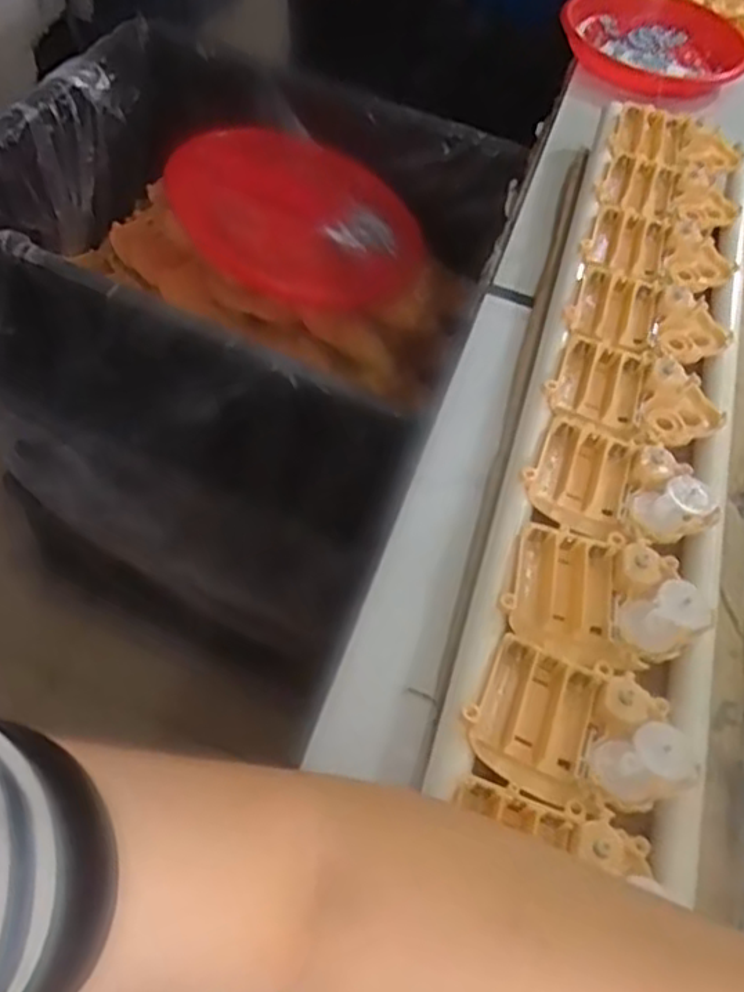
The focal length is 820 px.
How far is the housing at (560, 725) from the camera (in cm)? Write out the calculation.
Edge pixels: (501, 641), (665, 719)
True size ≈ 8.7 cm
Size in the image = √((665 − 501)² + (719 − 641)²) = 182 px
Distance from the camera = focal length × true size / size in the image = 820 × 8.7 / 182 = 39.2 cm
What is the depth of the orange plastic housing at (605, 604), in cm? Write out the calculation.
Edge pixels: (506, 586), (709, 622)
True size ≈ 10.8 cm
Size in the image = √((709 − 506)² + (622 − 586)²) = 206 px
Distance from the camera = focal length × true size / size in the image = 820 × 10.8 / 206 = 43.0 cm
